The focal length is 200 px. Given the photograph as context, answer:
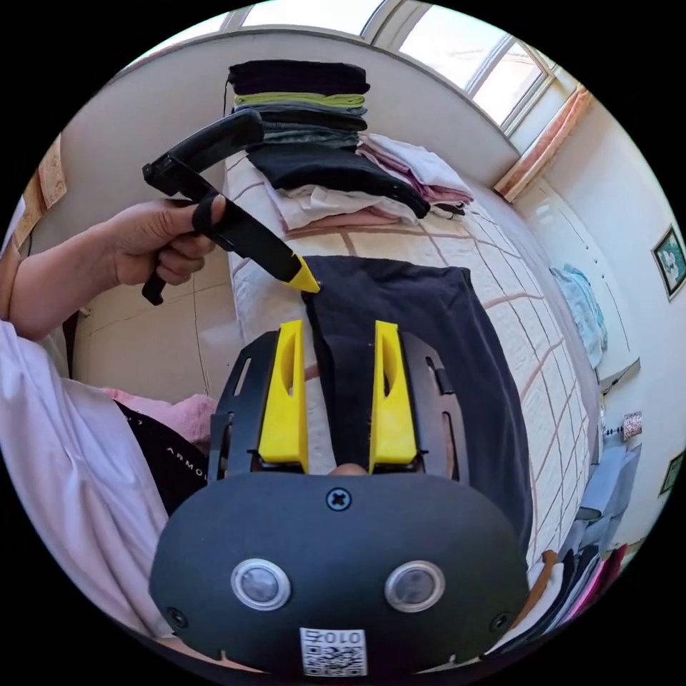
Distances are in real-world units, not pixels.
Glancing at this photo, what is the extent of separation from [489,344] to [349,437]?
271mm

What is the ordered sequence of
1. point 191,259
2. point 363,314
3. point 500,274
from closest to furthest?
point 191,259 → point 363,314 → point 500,274

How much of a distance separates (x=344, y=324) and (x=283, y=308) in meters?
0.08

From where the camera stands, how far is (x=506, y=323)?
336 mm

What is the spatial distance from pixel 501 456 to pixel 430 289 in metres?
0.27

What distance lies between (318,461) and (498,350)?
1.079 feet

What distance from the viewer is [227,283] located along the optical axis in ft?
2.64

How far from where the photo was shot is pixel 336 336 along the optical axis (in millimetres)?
216

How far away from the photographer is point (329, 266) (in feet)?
0.80

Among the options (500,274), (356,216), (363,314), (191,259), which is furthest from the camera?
(500,274)

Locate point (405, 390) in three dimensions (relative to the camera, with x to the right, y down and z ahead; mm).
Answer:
(26, 17, 80)

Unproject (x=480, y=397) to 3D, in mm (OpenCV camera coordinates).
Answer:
(191, 66, 236)

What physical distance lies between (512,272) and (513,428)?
0.50 metres

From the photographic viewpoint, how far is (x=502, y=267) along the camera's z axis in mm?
435

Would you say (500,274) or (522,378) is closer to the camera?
(522,378)

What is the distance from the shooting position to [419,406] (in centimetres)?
7.4

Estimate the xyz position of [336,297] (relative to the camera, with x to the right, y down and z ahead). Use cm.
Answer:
(-0.8, -6.2, 22.9)

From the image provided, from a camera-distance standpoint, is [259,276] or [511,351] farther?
[511,351]

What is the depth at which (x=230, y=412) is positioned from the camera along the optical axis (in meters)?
0.07

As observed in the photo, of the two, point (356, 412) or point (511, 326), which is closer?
point (356, 412)

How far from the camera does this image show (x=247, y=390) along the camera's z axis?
0.259 ft

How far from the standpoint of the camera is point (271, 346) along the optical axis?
3.80 inches

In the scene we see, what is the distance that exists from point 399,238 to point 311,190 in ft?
0.56
